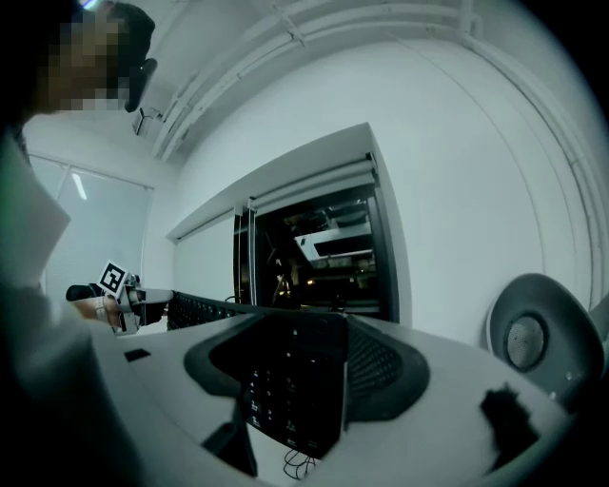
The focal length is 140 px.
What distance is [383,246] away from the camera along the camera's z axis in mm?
574

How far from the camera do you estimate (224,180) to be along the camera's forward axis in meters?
0.747

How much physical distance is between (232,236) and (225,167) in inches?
17.32

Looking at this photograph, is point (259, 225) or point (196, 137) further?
point (196, 137)

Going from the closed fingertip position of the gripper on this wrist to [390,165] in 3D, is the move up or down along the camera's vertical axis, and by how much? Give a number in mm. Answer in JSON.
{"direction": "up", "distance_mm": 281}

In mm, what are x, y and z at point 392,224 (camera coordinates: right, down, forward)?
(315, -67, 479)

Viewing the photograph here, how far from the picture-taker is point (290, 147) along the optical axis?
1.757 ft

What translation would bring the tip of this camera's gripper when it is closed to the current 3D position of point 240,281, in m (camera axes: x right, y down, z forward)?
(-0.400, 0.180, 0.710)

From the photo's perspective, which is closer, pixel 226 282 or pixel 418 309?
pixel 418 309

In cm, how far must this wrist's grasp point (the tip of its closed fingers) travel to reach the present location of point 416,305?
34.8

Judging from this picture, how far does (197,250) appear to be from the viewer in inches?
43.01

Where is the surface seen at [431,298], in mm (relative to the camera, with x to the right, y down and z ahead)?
(309, 137, 276)

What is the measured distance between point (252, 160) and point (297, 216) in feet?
1.310

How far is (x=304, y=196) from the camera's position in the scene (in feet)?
2.371

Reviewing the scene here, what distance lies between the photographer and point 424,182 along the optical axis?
1.017 feet

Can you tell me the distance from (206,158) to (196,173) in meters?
0.183

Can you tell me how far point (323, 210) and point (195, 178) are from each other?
3.875 ft

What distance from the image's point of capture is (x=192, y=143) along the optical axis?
1.469 m

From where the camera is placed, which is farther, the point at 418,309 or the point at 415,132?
the point at 415,132

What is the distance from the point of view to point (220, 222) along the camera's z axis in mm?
972

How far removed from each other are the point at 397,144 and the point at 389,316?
63.8 centimetres

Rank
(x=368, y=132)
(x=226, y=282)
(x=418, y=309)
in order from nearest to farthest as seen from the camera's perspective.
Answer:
(x=418, y=309) < (x=368, y=132) < (x=226, y=282)

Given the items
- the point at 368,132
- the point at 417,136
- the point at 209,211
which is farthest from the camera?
the point at 209,211

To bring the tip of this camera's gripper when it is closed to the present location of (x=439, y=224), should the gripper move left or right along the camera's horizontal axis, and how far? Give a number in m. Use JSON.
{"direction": "right", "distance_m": 0.344}

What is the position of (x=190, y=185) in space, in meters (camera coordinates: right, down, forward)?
(-1.077, -0.541, 1.065)

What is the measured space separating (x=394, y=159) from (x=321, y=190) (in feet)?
1.252

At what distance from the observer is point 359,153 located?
551mm
